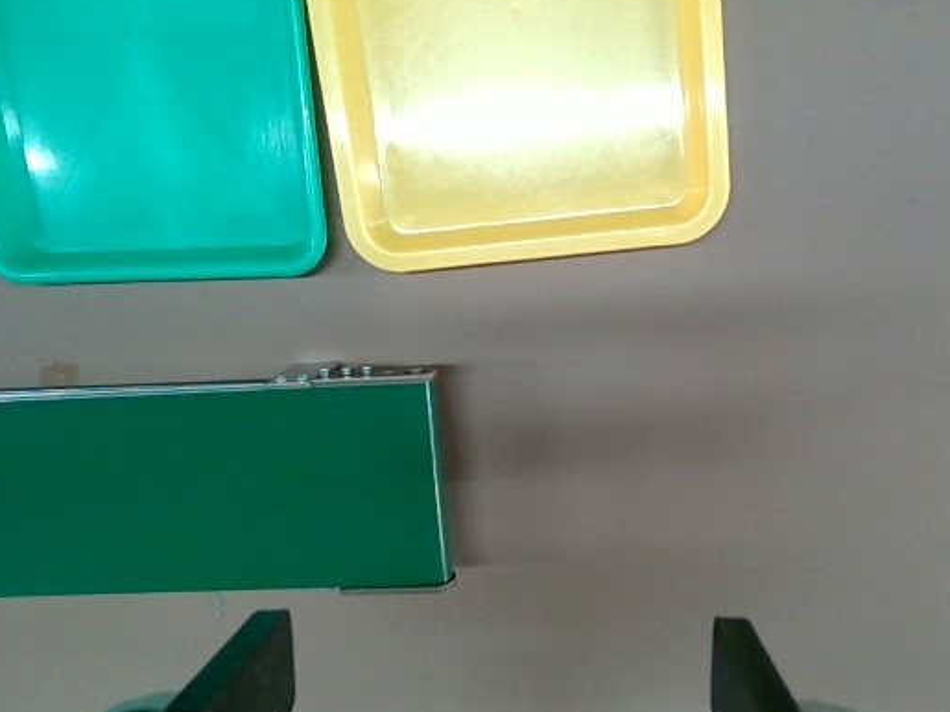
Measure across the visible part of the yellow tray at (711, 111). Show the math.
Real span ~ 26.8 cm
Edge pixels: (324, 101), (726, 82)
Apparent span = sqrt((726 - 324)**2 + (101 - 82)**2) = 402 px
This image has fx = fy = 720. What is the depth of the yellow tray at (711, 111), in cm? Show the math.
Distance = focal length * real span / apparent span = 720 * 26.8 / 402 = 48.0 cm
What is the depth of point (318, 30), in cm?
46.4
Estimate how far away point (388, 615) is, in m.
0.593
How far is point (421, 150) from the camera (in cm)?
50.5
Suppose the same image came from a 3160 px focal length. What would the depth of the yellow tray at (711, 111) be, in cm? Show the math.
Distance = focal length * real span / apparent span = 3160 * 26.8 / 402 = 210.7 cm
